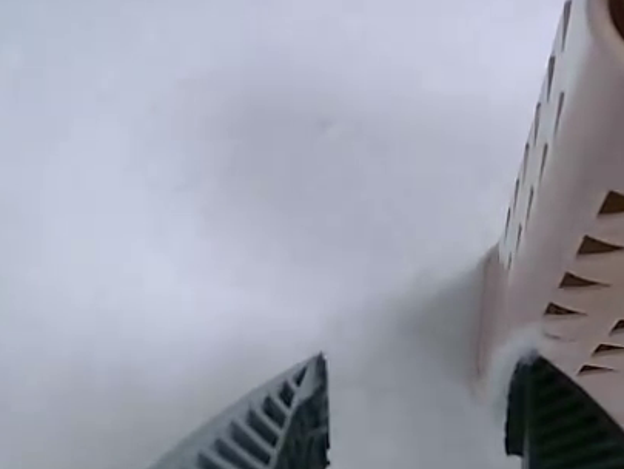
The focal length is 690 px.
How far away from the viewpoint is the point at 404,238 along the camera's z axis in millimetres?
267

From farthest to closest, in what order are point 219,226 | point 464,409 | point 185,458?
point 219,226 → point 464,409 → point 185,458

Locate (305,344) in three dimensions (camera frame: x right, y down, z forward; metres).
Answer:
(-0.002, 0.039, 0.247)

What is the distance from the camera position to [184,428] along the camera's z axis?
9.24 inches

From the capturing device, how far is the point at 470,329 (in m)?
0.24

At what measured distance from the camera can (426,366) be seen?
0.782ft

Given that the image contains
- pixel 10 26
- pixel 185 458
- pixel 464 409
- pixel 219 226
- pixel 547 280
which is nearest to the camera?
pixel 185 458

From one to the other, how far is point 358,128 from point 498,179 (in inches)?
2.50

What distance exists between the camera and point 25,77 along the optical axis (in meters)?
0.33

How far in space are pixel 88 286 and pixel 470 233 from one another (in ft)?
0.48

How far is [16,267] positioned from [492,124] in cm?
19.9

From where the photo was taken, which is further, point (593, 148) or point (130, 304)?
point (130, 304)

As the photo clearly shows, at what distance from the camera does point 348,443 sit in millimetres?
227

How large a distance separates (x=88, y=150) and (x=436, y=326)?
164 mm

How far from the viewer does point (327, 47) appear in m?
0.33

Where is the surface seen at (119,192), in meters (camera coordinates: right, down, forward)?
(-0.078, -0.017, 0.290)

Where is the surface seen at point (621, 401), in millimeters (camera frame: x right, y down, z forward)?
(89, 48, 195)

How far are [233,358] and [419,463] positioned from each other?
2.89 inches

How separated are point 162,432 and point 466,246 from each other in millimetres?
127

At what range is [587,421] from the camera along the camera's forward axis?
0.10 m

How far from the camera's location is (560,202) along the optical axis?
129mm

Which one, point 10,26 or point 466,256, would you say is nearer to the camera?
point 466,256

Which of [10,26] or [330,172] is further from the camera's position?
[10,26]
